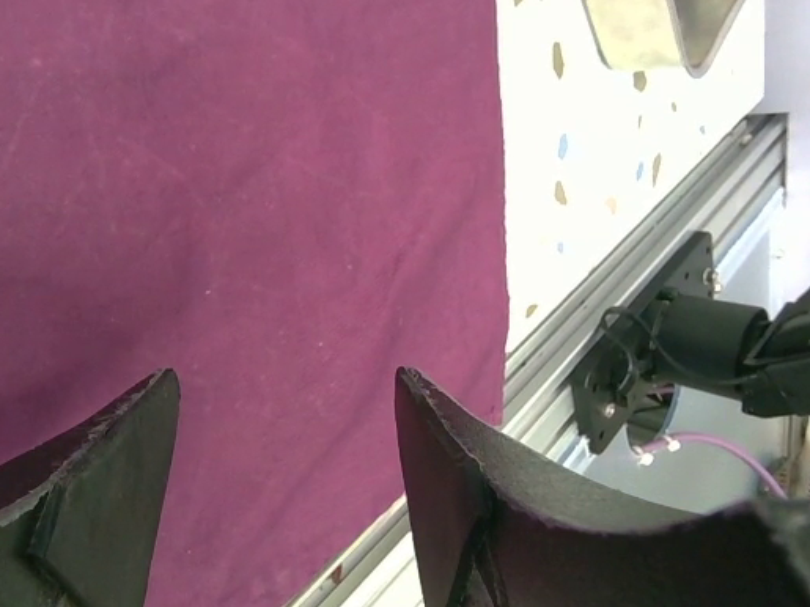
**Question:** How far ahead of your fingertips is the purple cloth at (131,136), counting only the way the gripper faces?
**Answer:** roughly 6.8 centimeters

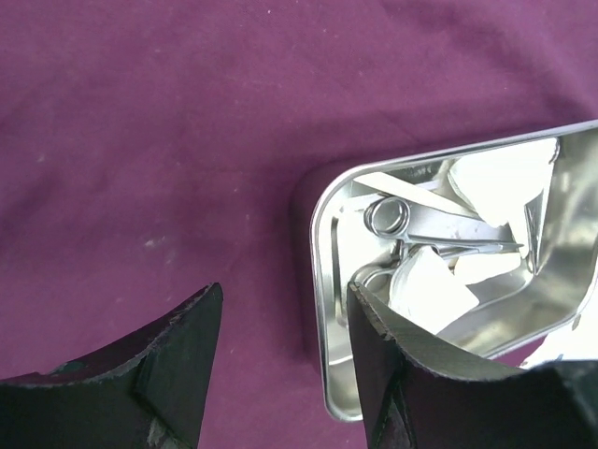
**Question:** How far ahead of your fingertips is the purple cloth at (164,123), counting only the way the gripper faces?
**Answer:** roughly 6.6 centimeters

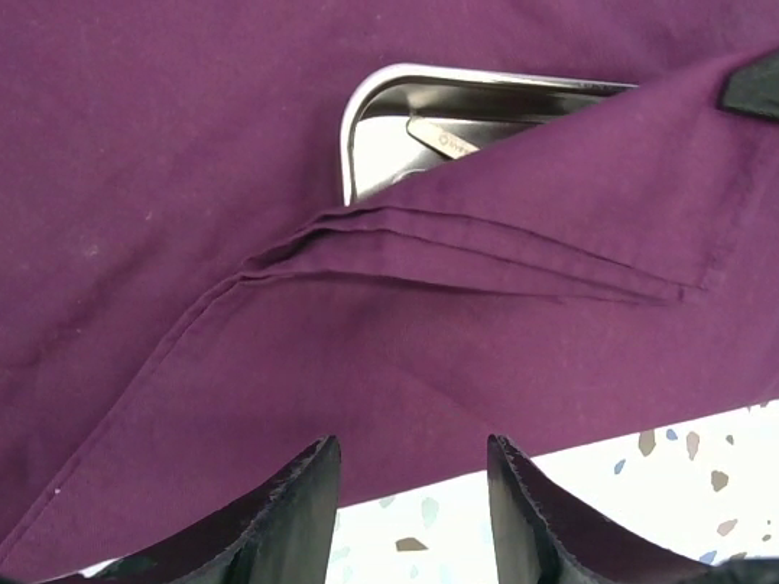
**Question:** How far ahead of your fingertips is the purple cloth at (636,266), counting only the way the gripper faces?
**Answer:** roughly 9.9 centimeters

